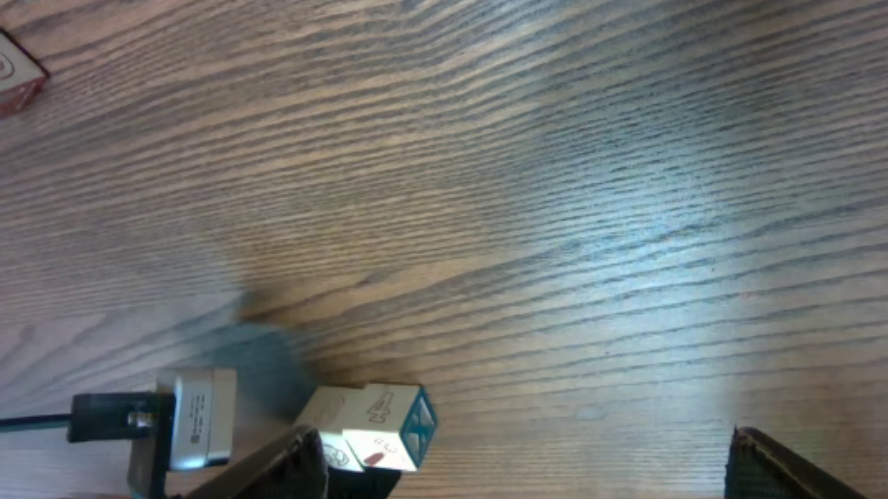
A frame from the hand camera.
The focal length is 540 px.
Q1. Need the left-right offset of the white block located at (331, 407) wrt the fingertips.
A1. 95 mm to the left

